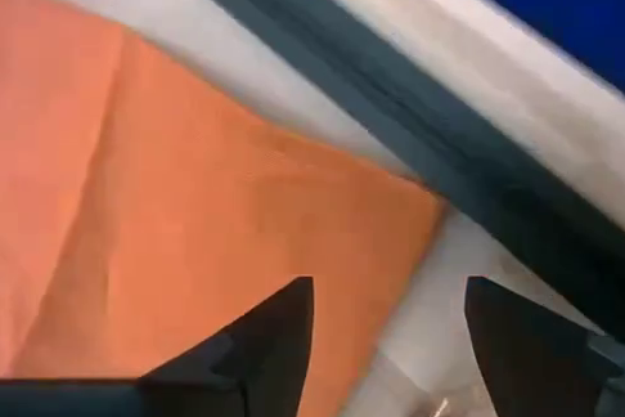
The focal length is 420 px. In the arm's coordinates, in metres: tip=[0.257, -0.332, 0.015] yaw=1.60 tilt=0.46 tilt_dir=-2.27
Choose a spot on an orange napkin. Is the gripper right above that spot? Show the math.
Orange napkin: at (136, 206)
Spot straight below the gripper: (404, 278)
Offset right in the picture ≈ -0.104 m
Offset up in the picture ≈ 0.021 m
Picture right, in the arm's axes = (cos(yaw), sin(yaw)) = (cos(1.60), sin(1.60)) = (-0.029, 1.000)
Picture up, in the arm's axes = (-sin(yaw), cos(yaw)) = (-1.000, -0.029)
Move = offset right × picture right + offset up × picture up = -0.104 × (-0.029, 1.000) + 0.021 × (-1.000, -0.029) = (-0.018, -0.105) m
Target = tip + move = (0.257, -0.332) + (-0.018, -0.105) = (0.239, -0.437) m
Length of the move = √((-0.018)² + (-0.105)²) = 0.107 m
Lined up (within 0.02 m)? 0.107 ≥ 0.02, so no
